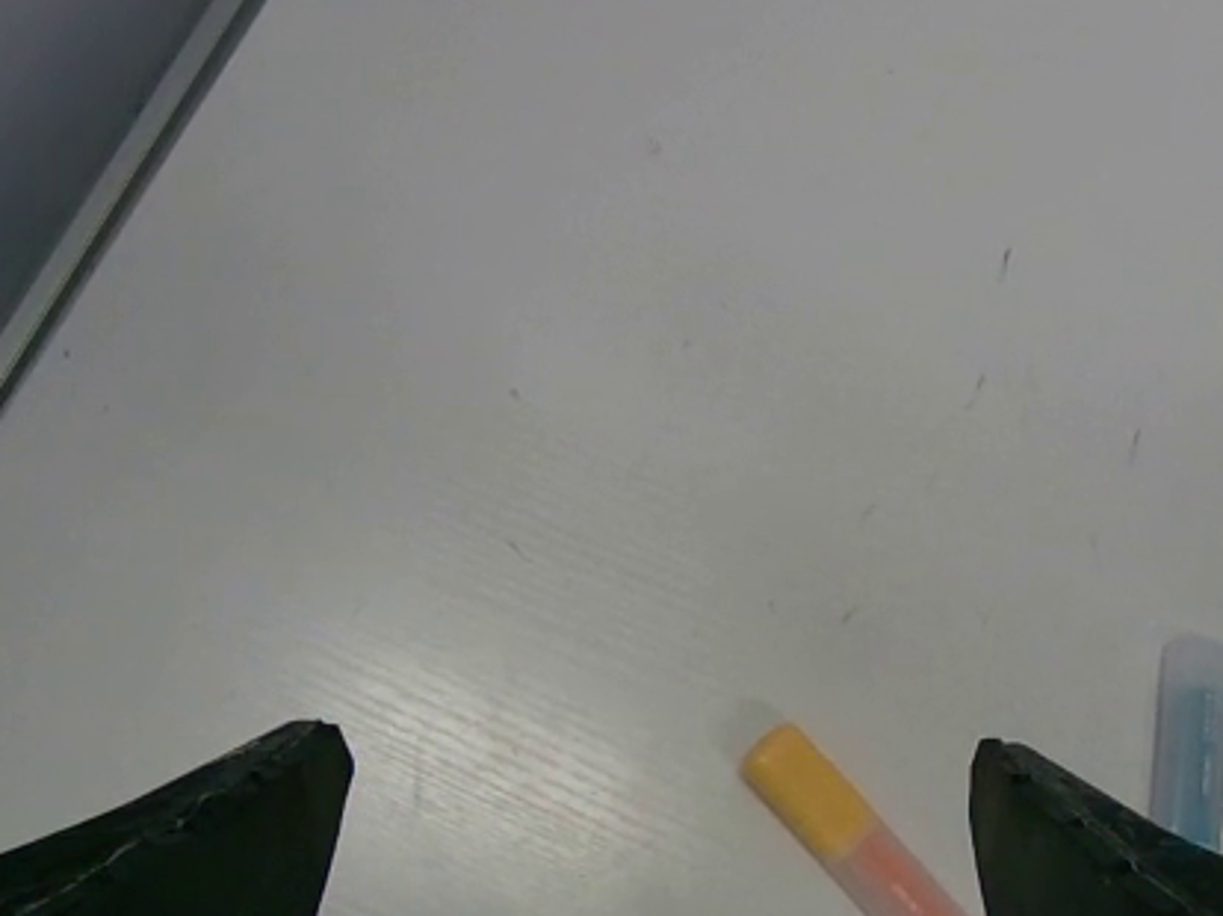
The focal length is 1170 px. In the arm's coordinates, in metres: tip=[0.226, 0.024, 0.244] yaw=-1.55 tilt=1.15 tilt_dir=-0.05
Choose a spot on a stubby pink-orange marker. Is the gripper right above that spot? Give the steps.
Stubby pink-orange marker: pixel (799, 781)
Spot straight below the gripper: (571, 863)
Error right in the picture: about 0.071 m
Error up in the picture: about 0.027 m
Picture right, in the arm's axes = (cos(yaw), sin(yaw)) = (cos(-1.55), sin(-1.55)) = (0.021, -1.000)
Picture up, in the arm's axes = (-sin(yaw), cos(yaw)) = (1.000, 0.021)
Move = error right * picture right + error up * picture up = 0.071 * (0.021, -1.000) + 0.027 * (1.000, 0.021) = (0.028, -0.070) m
Target = tip + move = (0.226, 0.024) + (0.028, -0.070) = (0.254, -0.046) m
Length of the move = sqrt(0.028^2 + (-0.070)^2) = 0.075 m
Lined up (within 0.02 m)? 0.075 >= 0.02, so no
